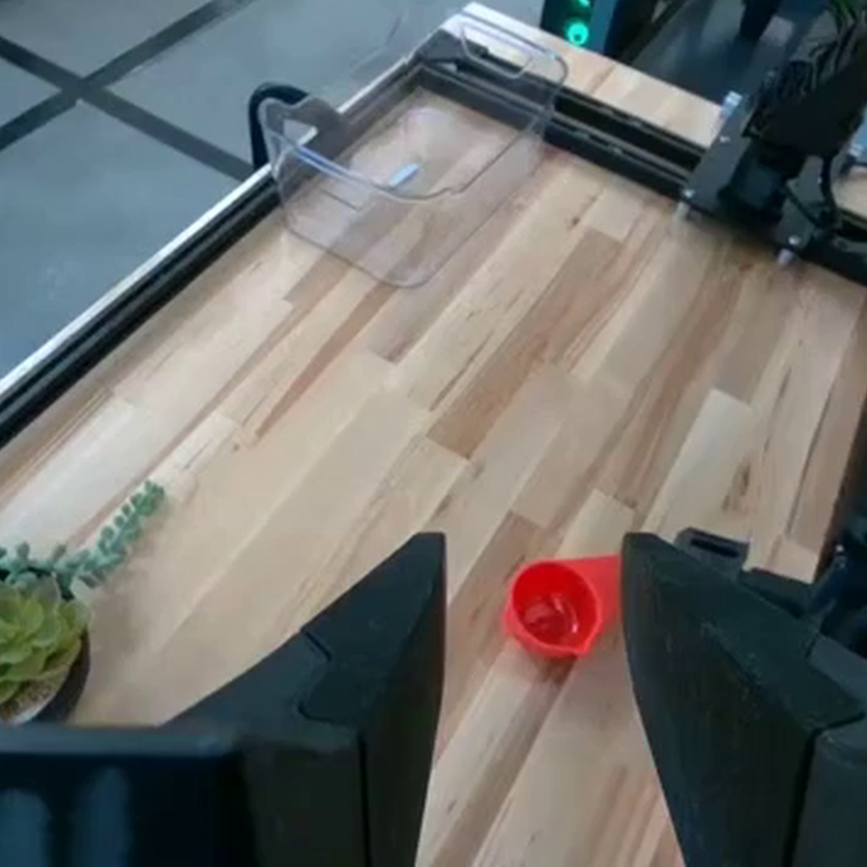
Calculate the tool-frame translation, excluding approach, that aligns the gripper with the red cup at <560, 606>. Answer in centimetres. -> 4.6 cm right / 22.7 cm down
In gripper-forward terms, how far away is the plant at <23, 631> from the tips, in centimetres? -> 24.4 cm
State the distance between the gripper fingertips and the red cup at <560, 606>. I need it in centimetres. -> 42.0 cm
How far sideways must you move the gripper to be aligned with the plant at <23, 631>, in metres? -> 0.240 m left
